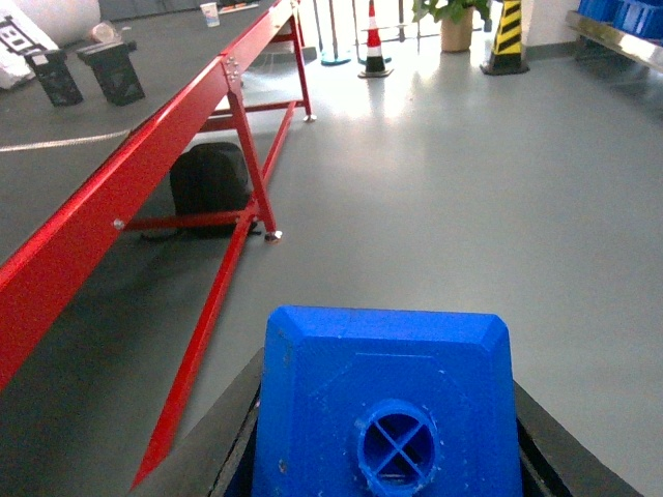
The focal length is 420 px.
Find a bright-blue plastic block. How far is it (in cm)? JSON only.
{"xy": [385, 403], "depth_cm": 6.5}
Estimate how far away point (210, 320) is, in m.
1.36
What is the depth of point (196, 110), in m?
1.13
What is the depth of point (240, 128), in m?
1.53
